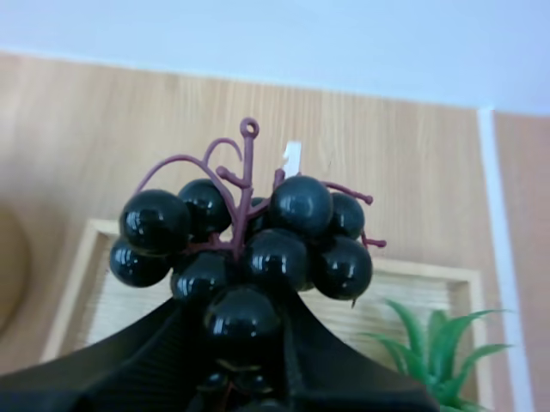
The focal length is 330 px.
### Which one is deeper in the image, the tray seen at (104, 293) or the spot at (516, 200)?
The spot at (516, 200)

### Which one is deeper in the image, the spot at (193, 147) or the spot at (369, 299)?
The spot at (193, 147)

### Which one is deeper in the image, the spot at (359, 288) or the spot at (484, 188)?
The spot at (484, 188)

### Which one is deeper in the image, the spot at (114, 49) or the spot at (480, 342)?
The spot at (114, 49)

